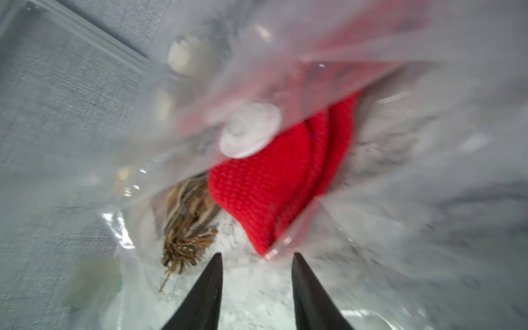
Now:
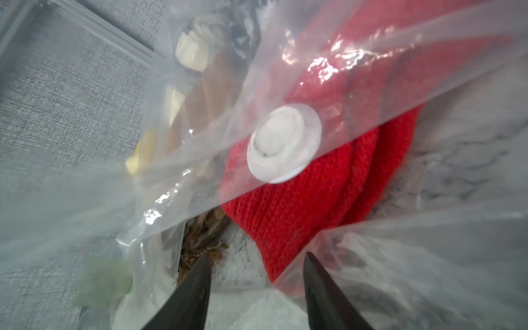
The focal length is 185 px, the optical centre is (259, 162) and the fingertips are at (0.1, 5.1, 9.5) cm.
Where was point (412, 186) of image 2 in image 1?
[357, 168]
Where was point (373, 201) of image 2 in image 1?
[329, 181]
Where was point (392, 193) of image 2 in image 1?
[343, 174]
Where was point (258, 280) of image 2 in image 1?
[244, 258]
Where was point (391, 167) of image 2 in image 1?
[340, 152]
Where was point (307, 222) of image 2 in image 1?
[279, 198]
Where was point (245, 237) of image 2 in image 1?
[232, 223]
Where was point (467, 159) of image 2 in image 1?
[392, 146]
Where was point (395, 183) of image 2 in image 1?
[344, 166]
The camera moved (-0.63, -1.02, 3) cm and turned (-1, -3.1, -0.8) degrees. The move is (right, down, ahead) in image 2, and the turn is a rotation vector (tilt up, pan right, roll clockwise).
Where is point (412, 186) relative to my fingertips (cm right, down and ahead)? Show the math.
In image 1: (357, 168)
Lens distortion: small
Without the rotation = (357, 168) rotated by (1, 3.1, 0.8) degrees = (370, 166)
Disparity in x = 370 - 412 = -42 px
Pixels from centre = 370 - 259 = 111 px
Depth = (focal length * move right - pixels from centre * move ahead) / disparity = (185 * (-0.63) - 111 * 3) / (-42) = (-116.55 - 333) / (-42) = -449.55 / (-42) = 10.7 cm
Right of the camera = (x - centre x) * depth / focal length = (412 - 259) * 10.7 / 185 = 8.8 cm
Down from the camera = (y - centre y) * depth / focal length = (186 - 162) * 10.7 / 185 = 1.4 cm
Offset = (right, down, depth) - fingertips = (8.8, 1.4, 10.7) - (0.1, 5.1, 9.5) = (8.7, -3.7, 1.2) cm
Is that point where the fingertips would close? no
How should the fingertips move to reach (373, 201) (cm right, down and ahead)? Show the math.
In image 1: (329, 181)
Lens distortion: small
Without the rotation = (329, 181) rotated by (1, 3.1, 0.8) degrees = (340, 179)
Disparity in x = 340 - 373 = -33 px
Pixels from centre = 340 - 259 = 81 px
Depth = (focal length * move right - pixels from centre * move ahead) / disparity = (185 * (-0.63) - 81 * 3) / (-33) = (-116.55 - 243) / (-33) = -359.55 / (-33) = 10.9 cm
Right of the camera ~ 6.7 cm
Down from the camera ~ 2.1 cm
Offset = (right, down, depth) - fingertips = (6.7, 2.1, 10.9) - (0.1, 5.1, 9.5) = (6.6, -3.0, 1.4) cm
Is that point where the fingertips would close? no
